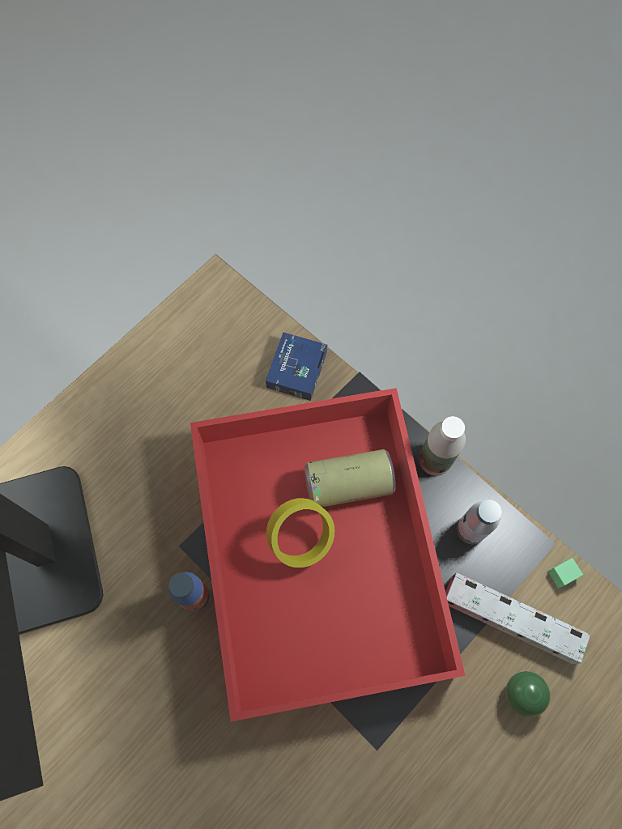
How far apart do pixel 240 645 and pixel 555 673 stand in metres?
0.430

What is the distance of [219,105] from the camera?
2411mm

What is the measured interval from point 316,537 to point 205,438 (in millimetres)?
219

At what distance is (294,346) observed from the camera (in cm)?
116.8

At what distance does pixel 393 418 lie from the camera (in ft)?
3.660

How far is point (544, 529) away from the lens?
1.101 meters

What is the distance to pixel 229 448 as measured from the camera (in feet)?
3.732

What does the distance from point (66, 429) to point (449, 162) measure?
5.384 ft

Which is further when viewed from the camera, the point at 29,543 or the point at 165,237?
the point at 165,237

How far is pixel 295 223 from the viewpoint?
2.260 m

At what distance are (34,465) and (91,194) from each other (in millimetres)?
1400

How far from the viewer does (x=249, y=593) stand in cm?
106.4

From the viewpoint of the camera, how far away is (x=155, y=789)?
38.62 inches

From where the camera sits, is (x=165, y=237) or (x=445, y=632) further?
(x=165, y=237)

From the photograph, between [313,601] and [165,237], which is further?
[165,237]

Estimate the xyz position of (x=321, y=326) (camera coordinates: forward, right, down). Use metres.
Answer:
(2.143, 0.029, -0.249)

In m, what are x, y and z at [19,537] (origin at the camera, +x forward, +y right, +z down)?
(0.941, -0.363, 0.153)
